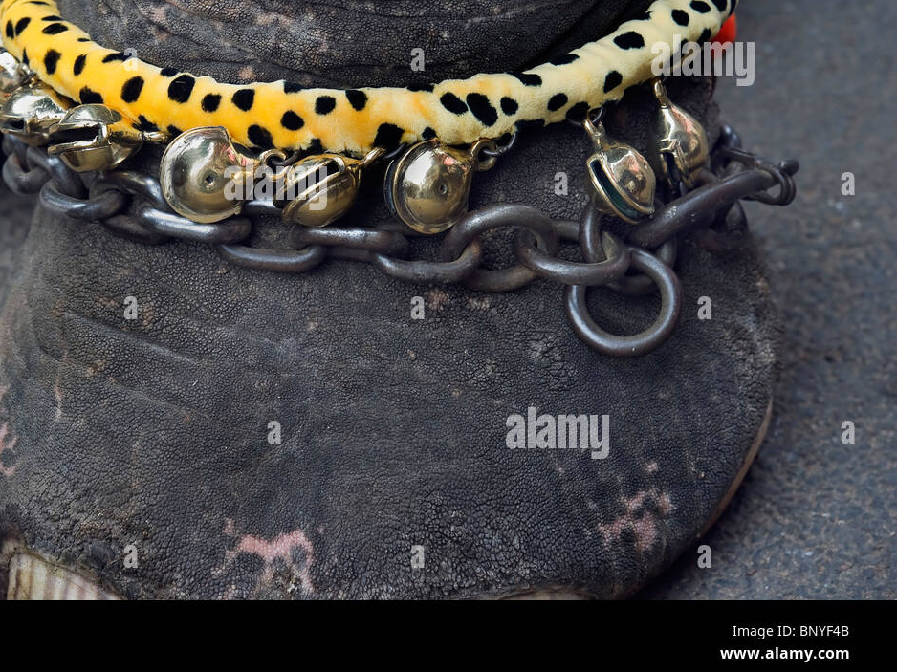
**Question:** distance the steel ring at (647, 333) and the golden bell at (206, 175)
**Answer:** 0.209 m

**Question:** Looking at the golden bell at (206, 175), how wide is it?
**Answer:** 0.042 m

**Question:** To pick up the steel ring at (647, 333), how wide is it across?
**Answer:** 0.050 m

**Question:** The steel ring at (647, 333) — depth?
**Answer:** 0.969 m

